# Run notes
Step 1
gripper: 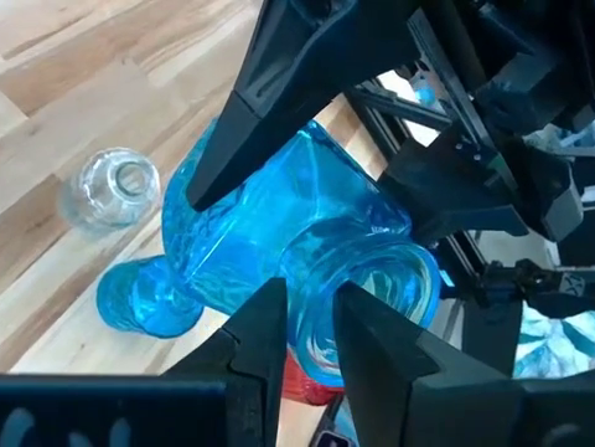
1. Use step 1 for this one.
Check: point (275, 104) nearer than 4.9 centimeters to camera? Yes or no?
No
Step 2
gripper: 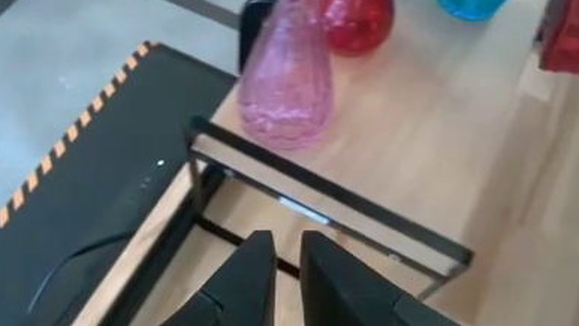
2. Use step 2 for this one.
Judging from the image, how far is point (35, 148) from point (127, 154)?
30.2 centimeters
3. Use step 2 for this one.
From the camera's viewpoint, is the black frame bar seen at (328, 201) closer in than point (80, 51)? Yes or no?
Yes
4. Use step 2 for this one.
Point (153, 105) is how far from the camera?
153.9 centimeters
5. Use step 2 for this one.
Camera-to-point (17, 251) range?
126.6 centimeters
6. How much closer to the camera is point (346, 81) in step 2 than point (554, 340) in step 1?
164.8 centimeters
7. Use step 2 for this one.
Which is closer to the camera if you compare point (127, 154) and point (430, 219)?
Point (430, 219)
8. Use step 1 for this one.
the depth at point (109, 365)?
33.9 centimeters
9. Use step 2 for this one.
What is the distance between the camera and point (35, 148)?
144.8 centimeters
